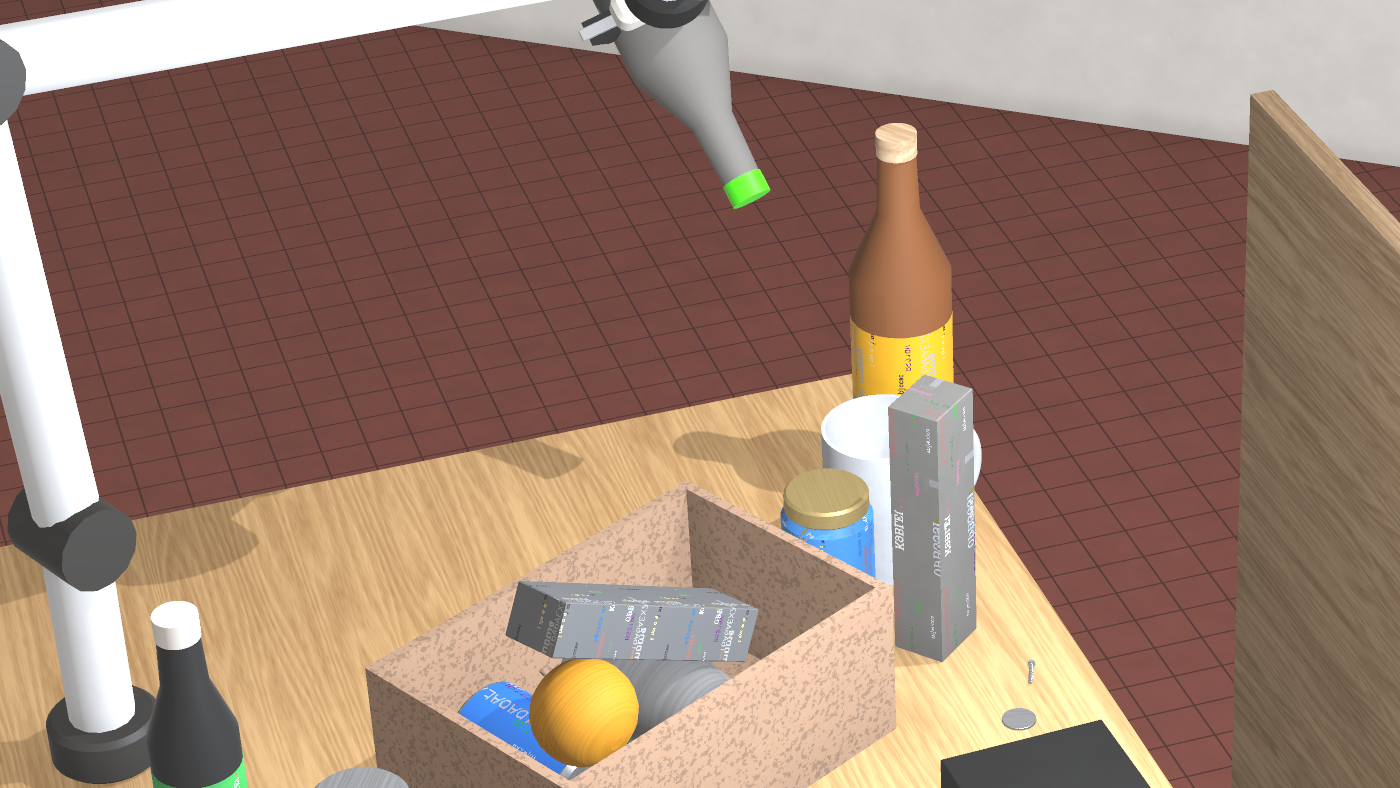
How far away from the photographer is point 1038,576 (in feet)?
13.611

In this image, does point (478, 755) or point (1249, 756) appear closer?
point (478, 755)

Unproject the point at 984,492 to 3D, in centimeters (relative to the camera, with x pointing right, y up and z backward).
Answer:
(31.9, -11.0, -429.3)

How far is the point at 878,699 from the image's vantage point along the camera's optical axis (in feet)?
8.649

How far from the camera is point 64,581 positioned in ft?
8.473

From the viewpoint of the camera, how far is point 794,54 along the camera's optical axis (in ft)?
16.870

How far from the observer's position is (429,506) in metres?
2.931

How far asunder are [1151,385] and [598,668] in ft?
6.785

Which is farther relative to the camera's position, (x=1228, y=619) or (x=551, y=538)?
(x=1228, y=619)

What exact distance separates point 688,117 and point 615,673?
478 millimetres

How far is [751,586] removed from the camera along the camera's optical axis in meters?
2.707

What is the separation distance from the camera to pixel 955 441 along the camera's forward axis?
2650 mm

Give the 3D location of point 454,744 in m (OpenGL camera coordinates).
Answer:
(-0.161, -0.230, -2.508)

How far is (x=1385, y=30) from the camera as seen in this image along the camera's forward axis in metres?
4.783

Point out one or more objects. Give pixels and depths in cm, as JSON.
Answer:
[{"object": "box", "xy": [933, 517], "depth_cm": 266.3}]

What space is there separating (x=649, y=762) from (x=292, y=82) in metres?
2.883

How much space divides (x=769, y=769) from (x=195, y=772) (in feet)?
1.278
